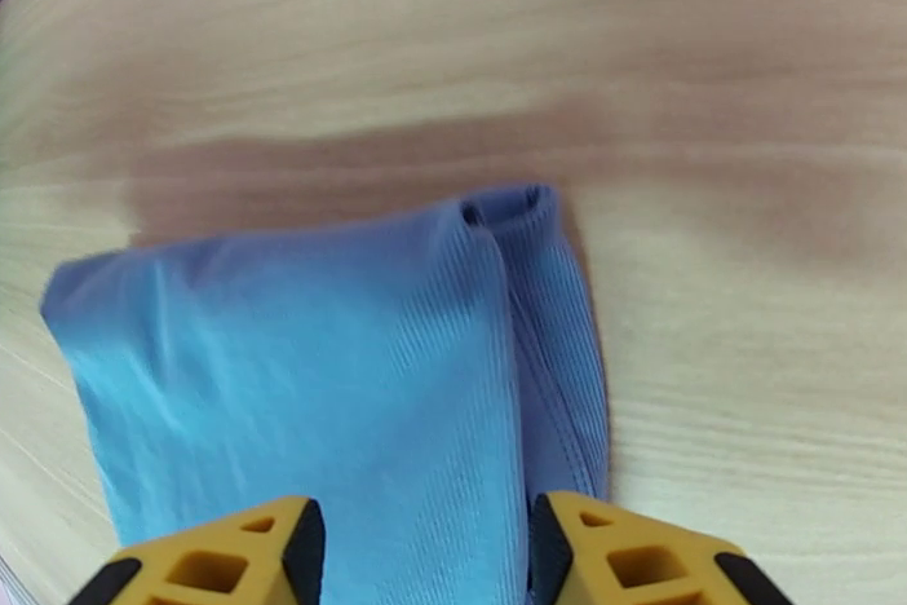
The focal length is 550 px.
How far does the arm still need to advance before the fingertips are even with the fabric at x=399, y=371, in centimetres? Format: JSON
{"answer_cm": 4.6}

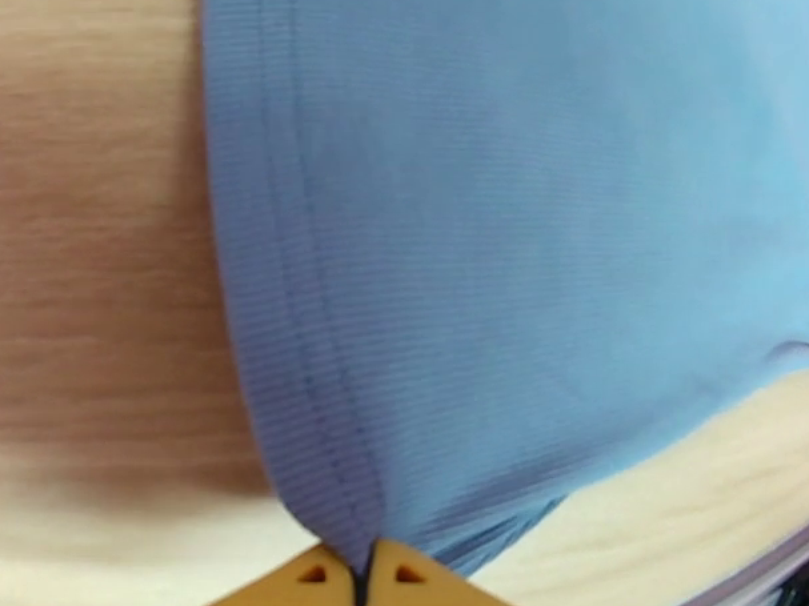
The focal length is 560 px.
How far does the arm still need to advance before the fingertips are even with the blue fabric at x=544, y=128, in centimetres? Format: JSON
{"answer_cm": 6.6}

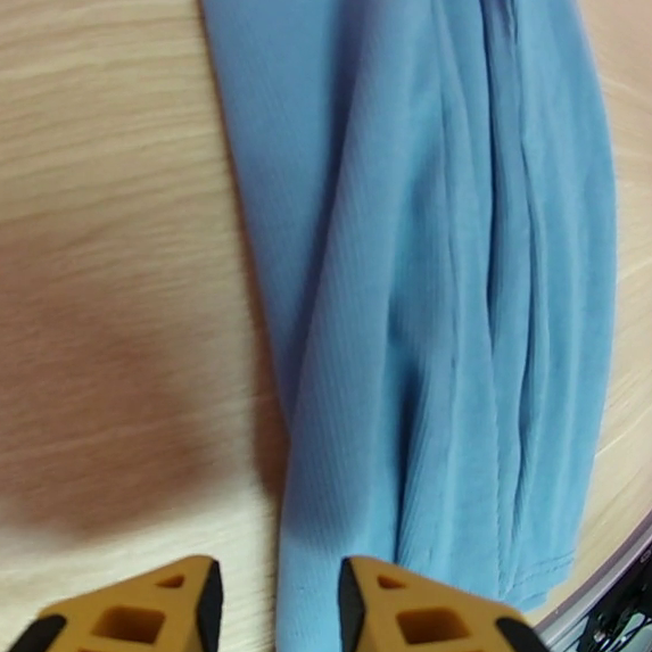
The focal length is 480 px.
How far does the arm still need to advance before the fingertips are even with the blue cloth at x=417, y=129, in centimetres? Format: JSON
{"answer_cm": 7.3}

